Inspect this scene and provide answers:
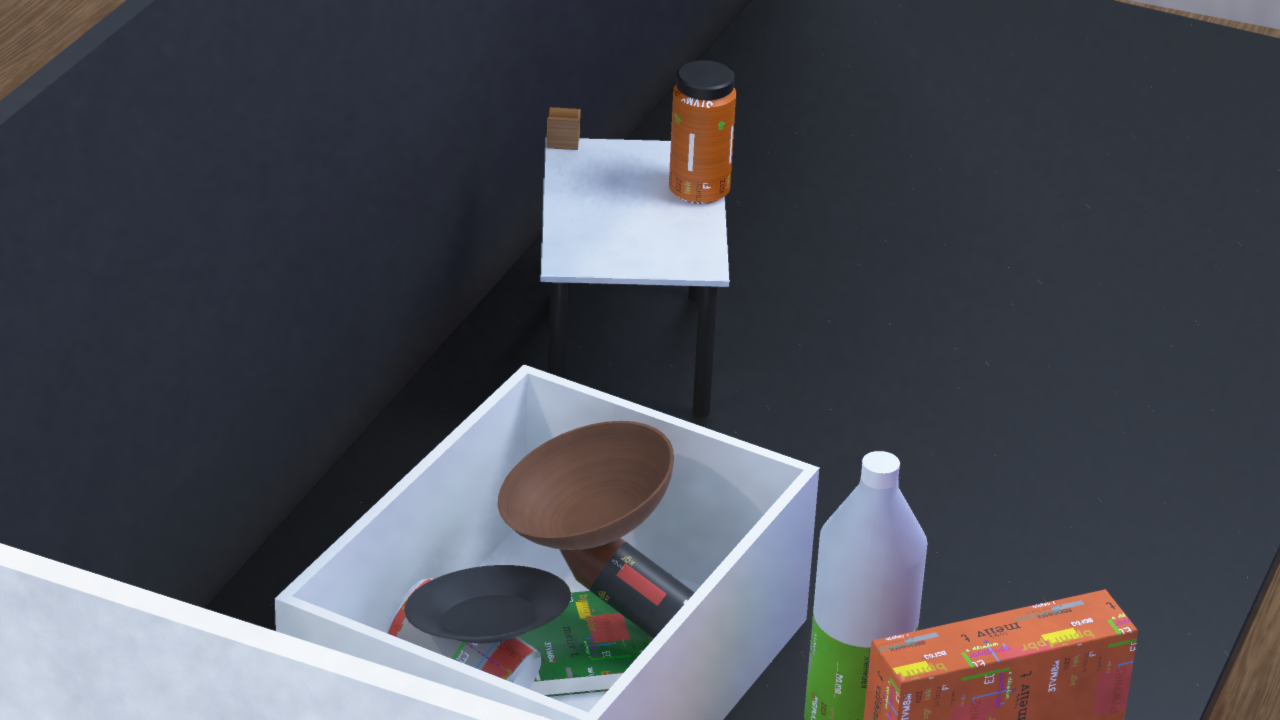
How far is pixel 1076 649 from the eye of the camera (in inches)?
96.44

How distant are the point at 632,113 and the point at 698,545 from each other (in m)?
0.92

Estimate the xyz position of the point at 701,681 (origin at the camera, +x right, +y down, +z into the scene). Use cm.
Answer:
(5.2, 27.1, 273.4)

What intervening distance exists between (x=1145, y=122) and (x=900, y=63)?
0.30 m

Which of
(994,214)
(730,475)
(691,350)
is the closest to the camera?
(730,475)

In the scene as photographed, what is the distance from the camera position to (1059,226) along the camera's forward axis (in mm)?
3507

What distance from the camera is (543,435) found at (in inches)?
116.83

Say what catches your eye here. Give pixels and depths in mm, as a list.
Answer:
- bottle (862, 588): 2624 mm

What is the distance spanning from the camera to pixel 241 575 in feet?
9.69

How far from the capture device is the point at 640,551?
297.9 cm

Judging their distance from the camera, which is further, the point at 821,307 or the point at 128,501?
the point at 821,307

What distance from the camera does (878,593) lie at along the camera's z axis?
103.36 inches

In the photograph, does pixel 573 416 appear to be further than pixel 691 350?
No

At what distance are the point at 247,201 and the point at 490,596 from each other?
42.2 centimetres

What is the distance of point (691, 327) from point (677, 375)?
0.291 ft

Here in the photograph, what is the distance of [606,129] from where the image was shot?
3671mm

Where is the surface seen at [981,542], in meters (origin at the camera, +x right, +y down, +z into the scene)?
(0.320, 0.171, 3.036)

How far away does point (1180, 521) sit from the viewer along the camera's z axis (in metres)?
3.08
